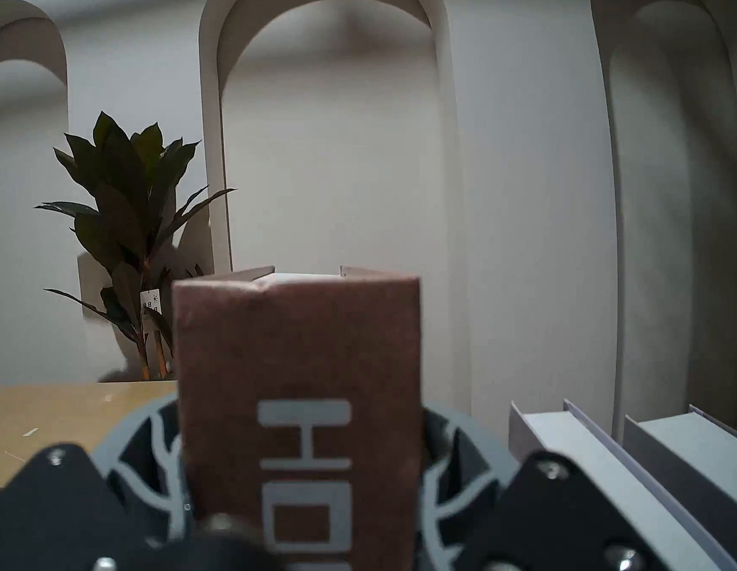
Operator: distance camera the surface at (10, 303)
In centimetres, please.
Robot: It's 142.3 centimetres away.
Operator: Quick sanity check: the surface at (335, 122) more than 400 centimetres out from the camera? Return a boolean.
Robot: false
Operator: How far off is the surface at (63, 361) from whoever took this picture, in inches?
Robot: It's roughly 57.4 inches from the lens.
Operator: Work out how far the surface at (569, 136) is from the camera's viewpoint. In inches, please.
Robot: Somewhere near 50.8 inches.
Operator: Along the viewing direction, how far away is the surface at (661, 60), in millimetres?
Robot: I'd estimate 1460 millimetres.
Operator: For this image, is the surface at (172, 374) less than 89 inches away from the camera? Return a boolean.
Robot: true
